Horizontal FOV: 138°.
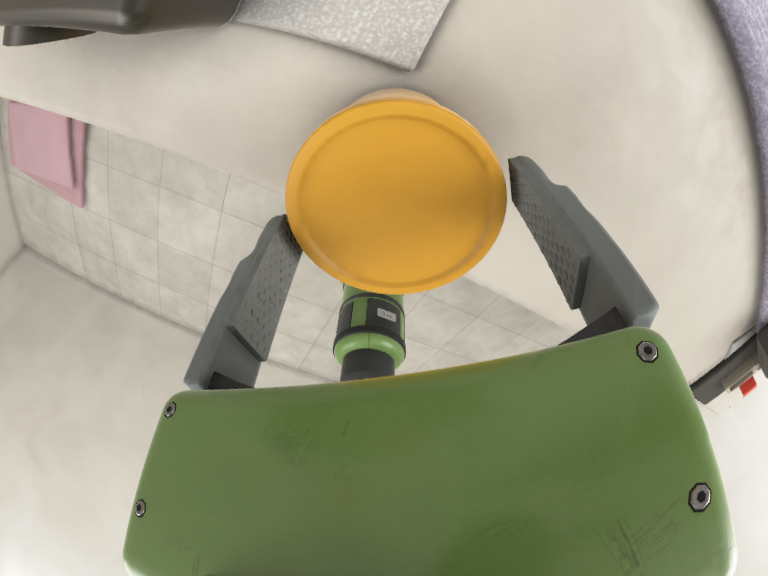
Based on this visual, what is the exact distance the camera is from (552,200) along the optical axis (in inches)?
3.61

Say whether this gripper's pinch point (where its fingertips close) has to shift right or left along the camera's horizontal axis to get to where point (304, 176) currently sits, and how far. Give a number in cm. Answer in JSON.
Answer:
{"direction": "left", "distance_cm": 3.6}

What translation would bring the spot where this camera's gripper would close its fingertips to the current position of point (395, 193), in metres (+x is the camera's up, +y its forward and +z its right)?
(-0.002, -0.022, -0.002)

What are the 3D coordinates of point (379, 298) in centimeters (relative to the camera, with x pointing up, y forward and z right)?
(-2.3, 70.0, -1.0)

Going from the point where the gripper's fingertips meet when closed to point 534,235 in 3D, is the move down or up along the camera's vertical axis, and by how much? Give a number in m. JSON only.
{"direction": "down", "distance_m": 0.018}

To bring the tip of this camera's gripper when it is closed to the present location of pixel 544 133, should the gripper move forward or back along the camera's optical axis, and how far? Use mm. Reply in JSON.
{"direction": "forward", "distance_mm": 25}

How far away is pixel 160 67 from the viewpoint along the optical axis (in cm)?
13.3

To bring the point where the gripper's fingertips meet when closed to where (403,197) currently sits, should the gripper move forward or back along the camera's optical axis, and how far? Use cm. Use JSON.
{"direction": "back", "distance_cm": 2.1}

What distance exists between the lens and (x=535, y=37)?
0.410ft

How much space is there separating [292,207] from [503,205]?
85 millimetres

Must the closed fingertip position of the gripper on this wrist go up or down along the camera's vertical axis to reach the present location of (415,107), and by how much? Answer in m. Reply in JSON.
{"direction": "up", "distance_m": 0.022}

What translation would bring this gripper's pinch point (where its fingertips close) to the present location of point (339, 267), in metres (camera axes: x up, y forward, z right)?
(-0.029, 0.004, -0.027)

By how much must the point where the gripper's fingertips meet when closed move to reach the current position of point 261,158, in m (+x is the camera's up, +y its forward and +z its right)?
(0.046, 0.044, -0.086)

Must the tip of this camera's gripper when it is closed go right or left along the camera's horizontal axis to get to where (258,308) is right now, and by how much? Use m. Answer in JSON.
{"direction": "left", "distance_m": 0.052}

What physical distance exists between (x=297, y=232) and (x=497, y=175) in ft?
0.28

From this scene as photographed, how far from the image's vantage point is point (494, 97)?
0.15 m

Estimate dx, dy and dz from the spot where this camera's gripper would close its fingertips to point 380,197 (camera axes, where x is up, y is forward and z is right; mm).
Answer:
(-3, -21, -7)

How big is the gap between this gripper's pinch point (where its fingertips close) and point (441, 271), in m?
0.04

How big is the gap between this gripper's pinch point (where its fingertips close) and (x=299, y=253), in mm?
53

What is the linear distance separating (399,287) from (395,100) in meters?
0.09
